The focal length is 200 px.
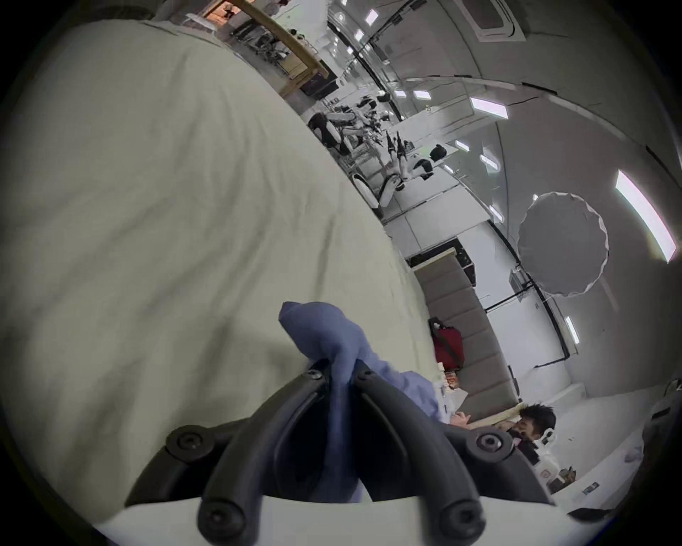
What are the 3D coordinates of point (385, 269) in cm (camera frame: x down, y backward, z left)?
(-1.5, -69.8, -15.6)

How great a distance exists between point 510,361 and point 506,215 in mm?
6118

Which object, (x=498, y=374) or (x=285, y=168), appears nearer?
(x=285, y=168)

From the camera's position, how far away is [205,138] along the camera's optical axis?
0.185 m

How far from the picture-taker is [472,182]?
23.833 ft

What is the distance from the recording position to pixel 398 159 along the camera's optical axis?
6.893 ft

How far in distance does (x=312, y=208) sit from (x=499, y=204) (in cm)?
990.5

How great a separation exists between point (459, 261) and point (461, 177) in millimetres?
6037

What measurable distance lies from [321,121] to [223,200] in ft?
11.883

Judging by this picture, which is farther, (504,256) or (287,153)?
(504,256)

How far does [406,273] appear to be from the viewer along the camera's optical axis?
113.4cm

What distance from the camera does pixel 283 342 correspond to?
0.180 meters

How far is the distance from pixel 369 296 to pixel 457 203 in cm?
329.9

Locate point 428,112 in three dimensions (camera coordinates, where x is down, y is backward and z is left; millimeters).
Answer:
(-4593, -4195, -2502)

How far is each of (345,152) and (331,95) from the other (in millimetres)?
4326

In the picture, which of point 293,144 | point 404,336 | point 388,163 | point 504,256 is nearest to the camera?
point 293,144

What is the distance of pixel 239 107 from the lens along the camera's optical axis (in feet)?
0.948

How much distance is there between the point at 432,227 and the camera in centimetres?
297.2

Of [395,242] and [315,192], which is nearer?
[315,192]

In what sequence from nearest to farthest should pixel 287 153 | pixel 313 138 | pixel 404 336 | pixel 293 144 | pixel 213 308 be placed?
pixel 213 308, pixel 287 153, pixel 293 144, pixel 404 336, pixel 313 138

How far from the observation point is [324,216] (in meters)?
0.416

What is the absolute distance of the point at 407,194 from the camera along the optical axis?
3.692 metres

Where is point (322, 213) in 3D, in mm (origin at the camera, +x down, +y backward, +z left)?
(-125, -410, 39)
